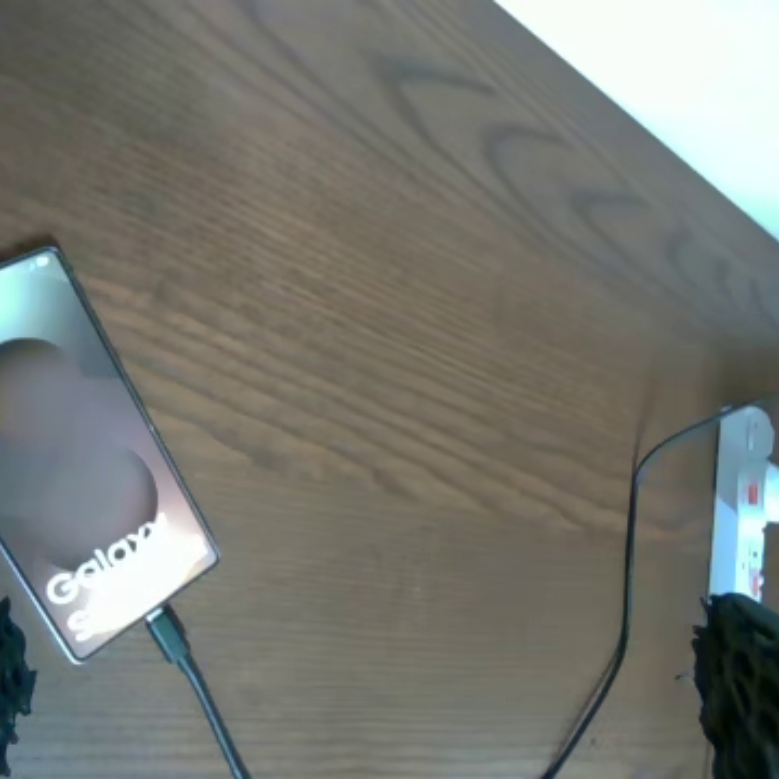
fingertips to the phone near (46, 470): 235 mm
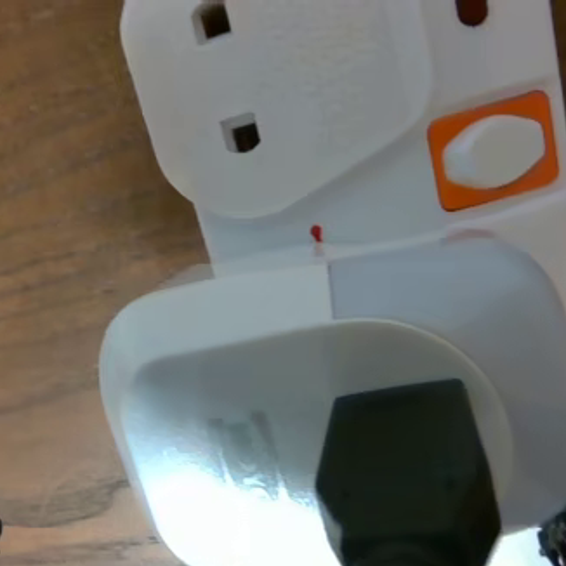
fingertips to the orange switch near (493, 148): 74 mm
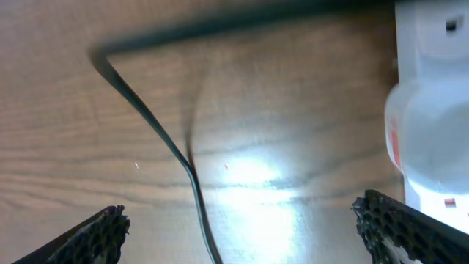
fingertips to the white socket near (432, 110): 87 mm
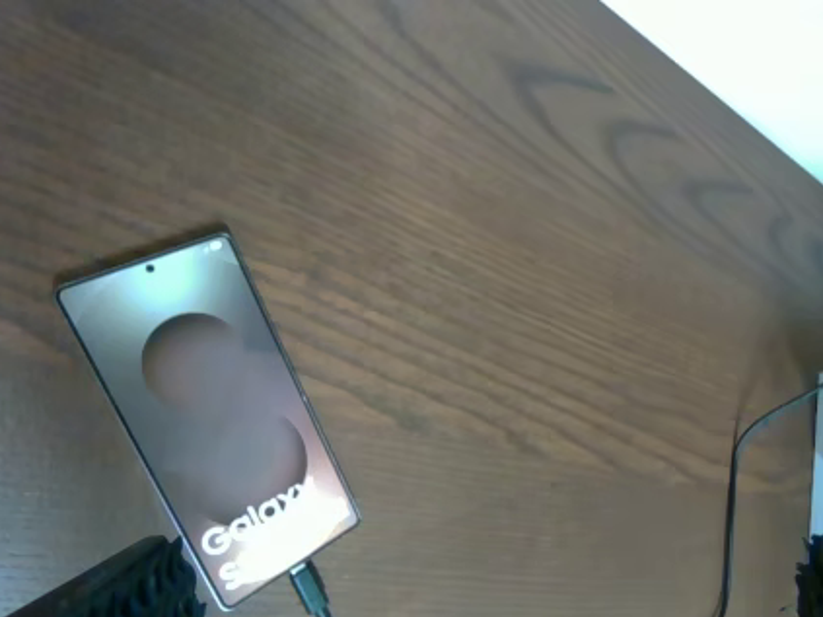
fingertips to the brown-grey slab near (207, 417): 237 mm
